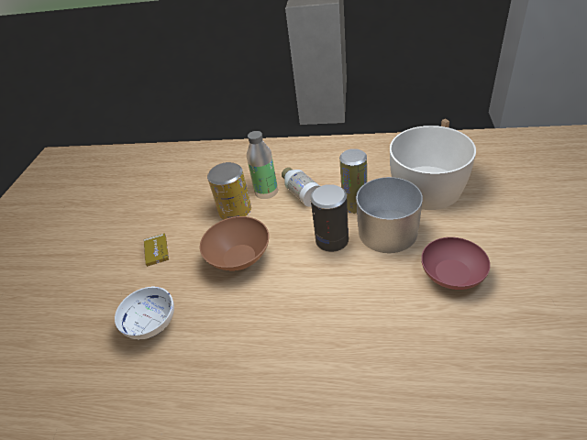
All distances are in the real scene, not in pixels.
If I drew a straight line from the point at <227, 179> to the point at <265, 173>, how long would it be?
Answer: 99 millimeters
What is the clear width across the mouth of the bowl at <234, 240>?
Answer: 131 millimeters
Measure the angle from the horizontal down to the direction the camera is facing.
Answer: 43 degrees
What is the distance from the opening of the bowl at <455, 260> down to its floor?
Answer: 32 millimeters
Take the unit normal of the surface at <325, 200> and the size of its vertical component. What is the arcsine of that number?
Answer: 89 degrees
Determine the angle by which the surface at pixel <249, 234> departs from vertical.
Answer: 41 degrees
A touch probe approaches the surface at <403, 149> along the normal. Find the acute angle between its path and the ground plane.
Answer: 6 degrees
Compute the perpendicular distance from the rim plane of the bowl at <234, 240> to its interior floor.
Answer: 46 millimeters
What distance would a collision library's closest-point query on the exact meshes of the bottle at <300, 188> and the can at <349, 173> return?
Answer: 44 millimeters
